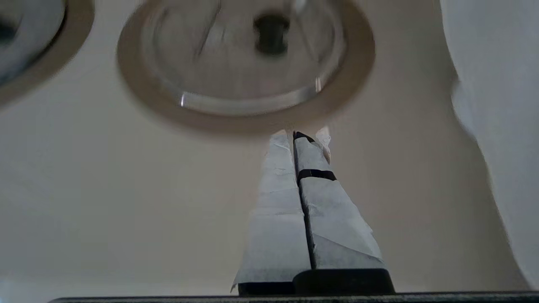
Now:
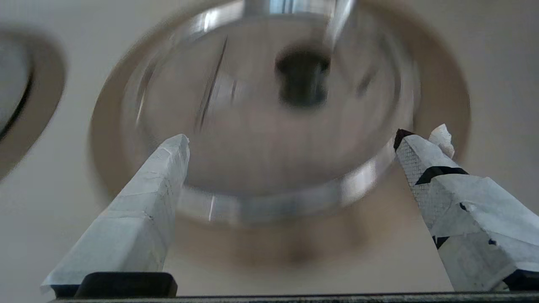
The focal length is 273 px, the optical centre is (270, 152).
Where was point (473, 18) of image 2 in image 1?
[393, 10]
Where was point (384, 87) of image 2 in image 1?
[323, 46]
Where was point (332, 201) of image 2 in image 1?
[277, 107]
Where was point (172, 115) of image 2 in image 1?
[178, 47]
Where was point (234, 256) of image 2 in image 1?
[214, 130]
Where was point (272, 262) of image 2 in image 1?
[237, 134]
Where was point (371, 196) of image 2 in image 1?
[300, 107]
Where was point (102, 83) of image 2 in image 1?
[124, 19]
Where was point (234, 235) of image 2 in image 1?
[215, 120]
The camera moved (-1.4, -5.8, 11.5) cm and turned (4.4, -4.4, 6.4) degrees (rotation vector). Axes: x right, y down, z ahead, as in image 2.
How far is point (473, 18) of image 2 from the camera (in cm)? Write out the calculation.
Match in image 1: (393, 10)
Lens distortion: small
With the camera's turn undone = (393, 10) rotated by (-4.4, 4.4, -6.4) degrees = (398, 17)
Disparity in x = 398 − 473 = -75 px
Pixels from centre = 398 − 270 = 128 px
Depth = (focal length × move right − pixels from centre × move ahead) ÷ disparity = (273 × (-1.4) − 128 × 11.5) ÷ (-75) = (-382.2 − 1472) ÷ (-75) = -1854.2 ÷ (-75) = 24.7 cm
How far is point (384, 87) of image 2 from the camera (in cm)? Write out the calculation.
Match in image 1: (323, 46)
Lens distortion: small
With the camera's turn undone = (323, 46) rotated by (-4.4, 4.4, -6.4) degrees = (332, 62)
Disparity in x = 332 − 384 = -52 px
Pixels from centre = 332 − 270 = 62 px
Depth = (focal length × move right − pixels from centre × move ahead) ÷ disparity = (273 × (-1.4) − 62 × 11.5) ÷ (-52) = (-382.2 − 713) ÷ (-52) = -1095.2 ÷ (-52) = 21.1 cm
